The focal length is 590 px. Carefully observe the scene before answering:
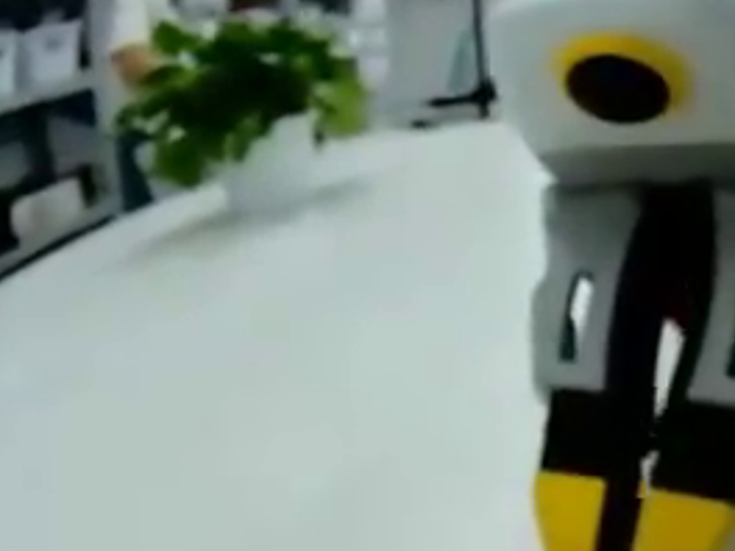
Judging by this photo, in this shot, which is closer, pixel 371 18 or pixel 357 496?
pixel 357 496

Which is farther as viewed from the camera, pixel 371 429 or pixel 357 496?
pixel 371 429

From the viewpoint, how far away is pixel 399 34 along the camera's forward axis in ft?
16.388

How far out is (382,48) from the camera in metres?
4.566

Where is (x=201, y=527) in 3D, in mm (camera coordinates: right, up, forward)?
(-73, -94, 219)

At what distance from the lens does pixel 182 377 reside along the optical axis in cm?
36.4

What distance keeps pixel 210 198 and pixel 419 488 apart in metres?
1.042

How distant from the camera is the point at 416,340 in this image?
13.34 inches

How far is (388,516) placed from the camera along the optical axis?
20.1cm

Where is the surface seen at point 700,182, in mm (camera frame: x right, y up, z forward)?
(83, 27, 134)

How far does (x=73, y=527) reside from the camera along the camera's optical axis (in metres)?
0.236

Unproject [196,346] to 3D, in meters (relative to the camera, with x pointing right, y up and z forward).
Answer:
(-0.123, -0.044, 0.409)

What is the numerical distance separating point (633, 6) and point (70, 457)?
0.332 metres

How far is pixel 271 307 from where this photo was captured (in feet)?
1.478

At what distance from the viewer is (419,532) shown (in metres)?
0.189

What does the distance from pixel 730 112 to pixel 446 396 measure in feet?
0.659

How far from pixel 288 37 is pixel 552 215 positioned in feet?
2.245

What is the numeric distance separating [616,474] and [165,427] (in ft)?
0.818

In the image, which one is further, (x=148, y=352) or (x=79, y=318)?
(x=79, y=318)

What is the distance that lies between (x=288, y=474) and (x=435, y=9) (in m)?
5.161

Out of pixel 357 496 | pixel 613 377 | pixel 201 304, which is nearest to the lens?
pixel 613 377

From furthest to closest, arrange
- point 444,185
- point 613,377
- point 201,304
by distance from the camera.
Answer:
point 444,185 > point 201,304 > point 613,377

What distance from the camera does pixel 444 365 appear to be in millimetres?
303
